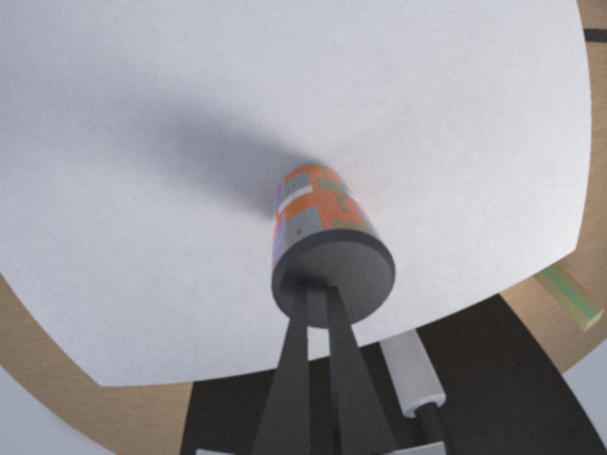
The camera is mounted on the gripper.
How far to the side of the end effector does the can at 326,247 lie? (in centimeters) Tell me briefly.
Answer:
Looks like 0.4cm to the right.
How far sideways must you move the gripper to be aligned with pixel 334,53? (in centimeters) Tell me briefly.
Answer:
From here, 1.8cm to the right.
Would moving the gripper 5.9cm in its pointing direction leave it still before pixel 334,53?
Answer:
Yes.
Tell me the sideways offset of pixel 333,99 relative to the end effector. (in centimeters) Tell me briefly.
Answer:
Should be 1.8cm to the right.
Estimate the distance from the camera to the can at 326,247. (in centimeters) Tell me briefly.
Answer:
The can at 326,247 sits about 12.7cm away.
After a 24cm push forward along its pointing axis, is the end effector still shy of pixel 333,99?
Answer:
No.
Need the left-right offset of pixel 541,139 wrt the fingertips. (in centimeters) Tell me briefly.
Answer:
26.2cm to the right or so.
